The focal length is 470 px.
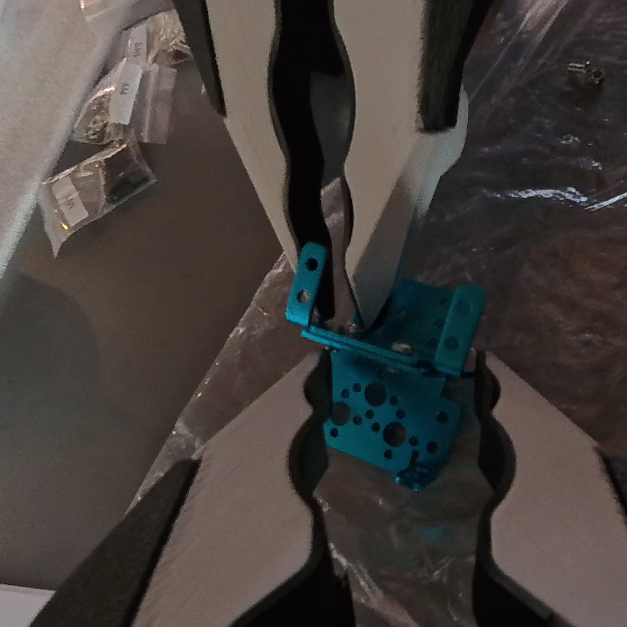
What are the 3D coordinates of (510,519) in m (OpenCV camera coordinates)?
(0.033, 0.034, 0.069)

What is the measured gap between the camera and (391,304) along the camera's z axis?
0.522ft

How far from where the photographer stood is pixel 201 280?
220 mm

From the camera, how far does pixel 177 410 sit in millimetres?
196

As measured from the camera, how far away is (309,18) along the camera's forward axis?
141 millimetres

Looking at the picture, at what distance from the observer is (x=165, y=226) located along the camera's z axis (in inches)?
9.54

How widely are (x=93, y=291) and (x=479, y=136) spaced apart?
0.180 m

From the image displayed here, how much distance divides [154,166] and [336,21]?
15.8 cm

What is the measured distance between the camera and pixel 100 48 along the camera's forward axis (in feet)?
1.019

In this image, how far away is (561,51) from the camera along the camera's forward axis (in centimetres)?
19.5

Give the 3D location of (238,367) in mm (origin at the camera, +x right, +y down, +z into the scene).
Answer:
(-26, 24, 192)

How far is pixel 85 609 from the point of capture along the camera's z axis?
67 millimetres

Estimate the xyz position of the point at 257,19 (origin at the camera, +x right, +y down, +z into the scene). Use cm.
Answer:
(-1.0, -7.0, 13.7)

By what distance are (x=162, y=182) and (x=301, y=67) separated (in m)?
0.127

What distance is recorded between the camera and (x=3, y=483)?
215 mm
